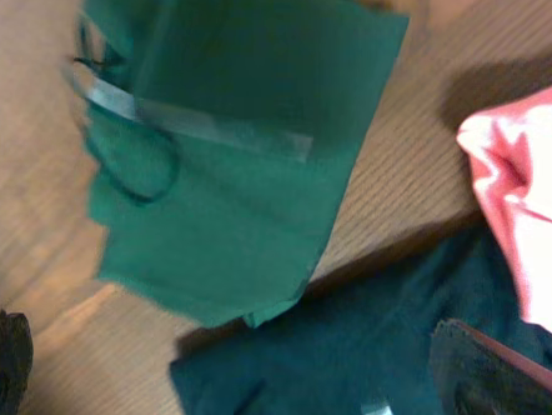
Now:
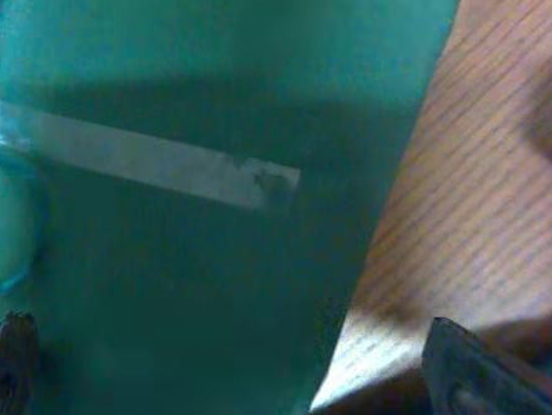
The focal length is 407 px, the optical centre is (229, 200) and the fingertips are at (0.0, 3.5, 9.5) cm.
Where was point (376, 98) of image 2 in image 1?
[355, 93]
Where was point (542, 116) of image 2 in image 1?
[449, 105]
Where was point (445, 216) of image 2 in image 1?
[393, 165]
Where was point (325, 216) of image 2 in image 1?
[323, 166]
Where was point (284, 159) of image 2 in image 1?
[304, 131]
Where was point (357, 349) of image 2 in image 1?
[341, 243]
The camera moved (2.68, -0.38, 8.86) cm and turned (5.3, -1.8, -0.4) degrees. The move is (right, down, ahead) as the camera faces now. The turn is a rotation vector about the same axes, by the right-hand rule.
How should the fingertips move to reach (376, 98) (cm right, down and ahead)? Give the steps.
In image 1: (355, 93)
Lens distortion: small
With the camera's turn undone = (355, 93) rotated by (-5.3, 1.8, 0.4) degrees = (367, 132)
Parallax in y = 132 - 98 = 34 px
Pixels from centre = 132 - 200 = -68 px
Depth = (focal length * move down - pixels from centre * move ahead) / parallax = (407 * (-0.38) - (-68) * 8.86) / 34 = (-154.66 - (-602.48)) / 34 = 447.82 / 34 = 13.2 cm
Right of the camera = (x - centre x) * depth / focal length = (376 - 229) * 13.2 / 407 = 4.8 cm
Down from the camera = (y - centre y) * depth / focal length = (98 - 200) * 13.2 / 407 = -3.3 cm
From the fingertips = (right, down, depth) - fingertips = (4.8, -3.3, 13.2) - (0.0, 3.5, 9.5) = (4.8, -6.8, 3.7) cm
Is that point where the fingertips would close? no
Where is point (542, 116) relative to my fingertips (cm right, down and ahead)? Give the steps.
In image 1: (449, 105)
Lens distortion: small
With the camera's turn undone = (449, 105) rotated by (-5.3, 1.8, 0.4) degrees = (462, 144)
Parallax in x = 462 - 542 = -80 px
Pixels from centre = 462 - 229 = 233 px
Depth = (focal length * move right - pixels from centre * move ahead) / parallax = (407 * 2.68 - 233 * 8.86) / (-80) = (1090.76 - 2064.38) / (-80) = -973.62 / (-80) = 12.2 cm
Right of the camera = (x - centre x) * depth / focal length = (542 - 229) * 12.2 / 407 = 9.4 cm
Down from the camera = (y - centre y) * depth / focal length = (116 - 200) * 12.2 / 407 = -2.5 cm
From the fingertips = (right, down, depth) - fingertips = (9.4, -2.5, 12.2) - (0.0, 3.5, 9.5) = (9.4, -6.0, 2.7) cm
Is that point where the fingertips would close? no
